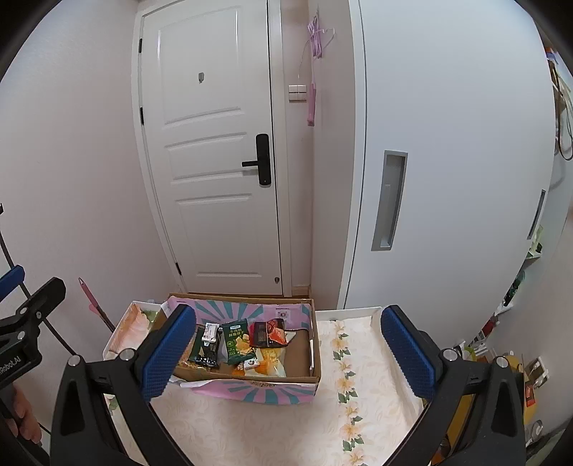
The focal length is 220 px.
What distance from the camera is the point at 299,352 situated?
0.415 meters

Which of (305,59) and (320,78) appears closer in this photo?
(320,78)

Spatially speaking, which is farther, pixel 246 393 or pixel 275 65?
pixel 275 65

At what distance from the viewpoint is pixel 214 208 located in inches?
47.99

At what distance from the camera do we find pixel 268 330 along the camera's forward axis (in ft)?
1.318

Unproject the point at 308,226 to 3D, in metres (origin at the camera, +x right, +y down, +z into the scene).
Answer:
(0.127, -0.108, 1.284)

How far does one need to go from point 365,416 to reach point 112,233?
122.2 centimetres

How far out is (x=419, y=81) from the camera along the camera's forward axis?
24.3 cm

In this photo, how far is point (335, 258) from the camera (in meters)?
0.548

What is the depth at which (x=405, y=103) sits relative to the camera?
0.269 meters

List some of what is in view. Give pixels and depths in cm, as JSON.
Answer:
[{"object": "green packet", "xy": [237, 339], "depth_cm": 37.7}, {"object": "dark packet", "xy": [207, 350], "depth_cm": 37.3}, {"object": "white cabinet", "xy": [448, 179], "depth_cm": 33.6}, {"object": "red-and-black packet", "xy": [269, 333], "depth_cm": 39.3}]

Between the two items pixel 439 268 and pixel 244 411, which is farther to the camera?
pixel 439 268

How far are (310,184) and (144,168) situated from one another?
983 millimetres

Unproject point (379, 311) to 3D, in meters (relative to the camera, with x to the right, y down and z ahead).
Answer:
(0.209, 0.151, 0.452)

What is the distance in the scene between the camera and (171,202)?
3.908 feet

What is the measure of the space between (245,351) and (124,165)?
1152 mm

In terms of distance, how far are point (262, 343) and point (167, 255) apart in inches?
50.45

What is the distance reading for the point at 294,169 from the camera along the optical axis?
1.102 m
